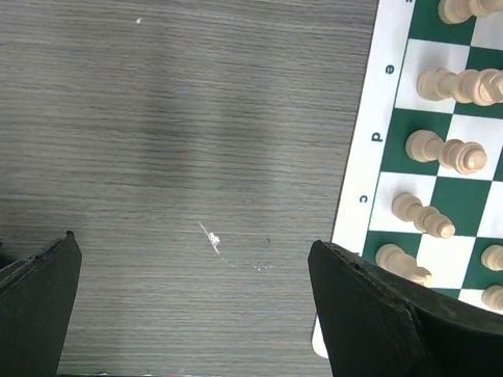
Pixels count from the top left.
range to the green-and-white checked board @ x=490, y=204 from gripper tips - 20.8 cm.
the tiny cream chess pawn @ x=408, y=209 side-to-side offset relative to the gripper - Right 12.2 cm.
fingertips to the tiny cream chess pawn @ x=408, y=209 along approach axis - 6.5 cm.
